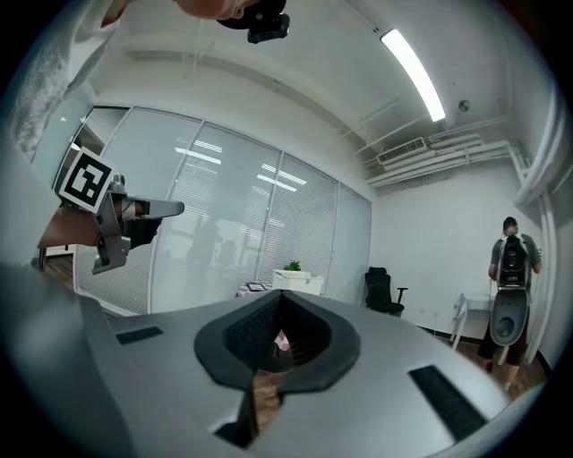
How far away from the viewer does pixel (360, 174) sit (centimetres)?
252.1 centimetres

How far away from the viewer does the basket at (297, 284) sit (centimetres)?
88.1 centimetres

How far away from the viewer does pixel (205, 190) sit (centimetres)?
127.4 centimetres

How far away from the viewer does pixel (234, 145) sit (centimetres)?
143.1 centimetres

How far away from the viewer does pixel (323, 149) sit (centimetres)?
208.6 centimetres

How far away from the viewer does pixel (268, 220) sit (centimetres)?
156.6 centimetres

